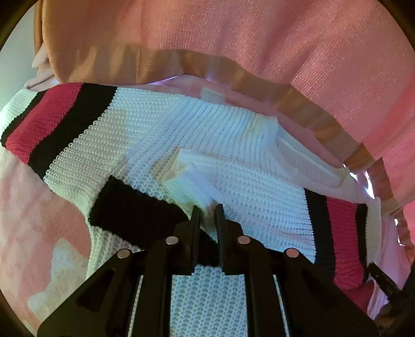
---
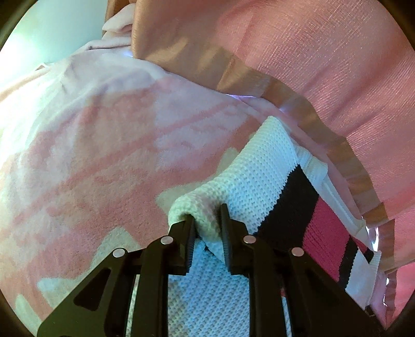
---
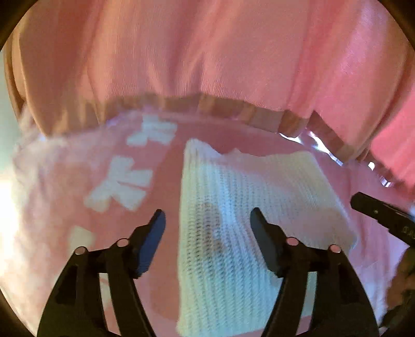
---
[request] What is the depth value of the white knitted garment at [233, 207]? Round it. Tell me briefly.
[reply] 16 centimeters from the camera.
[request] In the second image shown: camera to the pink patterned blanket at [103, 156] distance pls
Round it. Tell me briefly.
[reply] Roughly 11 centimeters.
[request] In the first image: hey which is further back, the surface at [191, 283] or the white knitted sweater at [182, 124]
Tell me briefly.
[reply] Probably the white knitted sweater at [182, 124].
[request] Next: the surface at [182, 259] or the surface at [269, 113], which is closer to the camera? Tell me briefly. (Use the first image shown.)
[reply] Pretty sure it's the surface at [182, 259].
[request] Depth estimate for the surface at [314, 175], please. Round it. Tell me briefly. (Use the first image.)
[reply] Depth: 20 centimeters.
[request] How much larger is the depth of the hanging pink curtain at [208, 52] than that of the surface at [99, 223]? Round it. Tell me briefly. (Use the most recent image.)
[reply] 5 centimeters farther.
